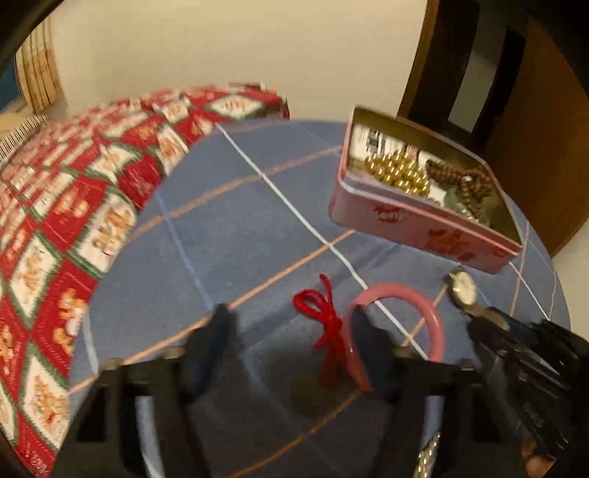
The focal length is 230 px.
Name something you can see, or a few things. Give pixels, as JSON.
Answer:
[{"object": "red cord charm", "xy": [324, 316]}]

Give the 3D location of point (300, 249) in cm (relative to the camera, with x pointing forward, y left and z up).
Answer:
(15.8, -0.9, 0.1)

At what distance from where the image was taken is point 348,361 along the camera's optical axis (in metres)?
0.117

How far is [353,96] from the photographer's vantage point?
1.003m

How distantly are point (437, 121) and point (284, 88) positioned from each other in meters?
2.264

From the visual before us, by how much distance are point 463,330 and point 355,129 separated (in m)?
0.241

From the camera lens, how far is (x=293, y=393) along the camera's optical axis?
107 mm

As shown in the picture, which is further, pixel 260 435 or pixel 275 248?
pixel 275 248

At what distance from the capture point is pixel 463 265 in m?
0.163

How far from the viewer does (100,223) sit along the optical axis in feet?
0.536

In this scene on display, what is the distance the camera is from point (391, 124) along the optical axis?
0.720 feet

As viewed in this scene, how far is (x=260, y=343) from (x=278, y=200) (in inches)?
4.38

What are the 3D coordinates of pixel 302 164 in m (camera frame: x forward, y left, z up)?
(0.211, -0.014, 0.086)

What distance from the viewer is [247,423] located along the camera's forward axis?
3.70 inches

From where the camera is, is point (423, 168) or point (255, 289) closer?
point (255, 289)

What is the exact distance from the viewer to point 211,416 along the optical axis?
9.3 centimetres

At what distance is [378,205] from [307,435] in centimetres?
15.3
